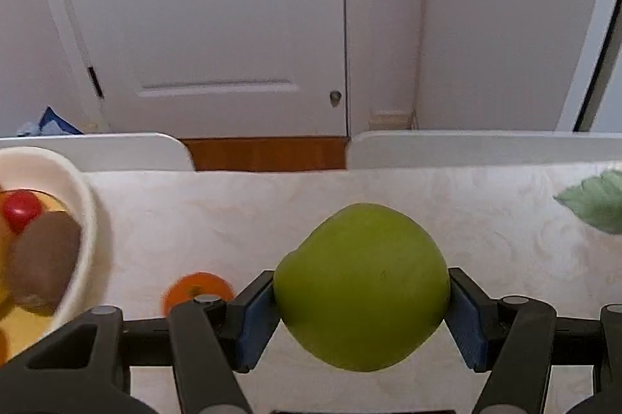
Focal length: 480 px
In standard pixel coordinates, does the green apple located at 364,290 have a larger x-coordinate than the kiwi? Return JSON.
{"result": "yes"}

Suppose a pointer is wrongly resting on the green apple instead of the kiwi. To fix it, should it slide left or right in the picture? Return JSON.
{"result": "left"}

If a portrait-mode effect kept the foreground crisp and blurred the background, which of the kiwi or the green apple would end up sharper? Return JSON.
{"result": "the green apple"}

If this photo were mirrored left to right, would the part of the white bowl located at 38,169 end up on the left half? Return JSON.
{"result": "no"}

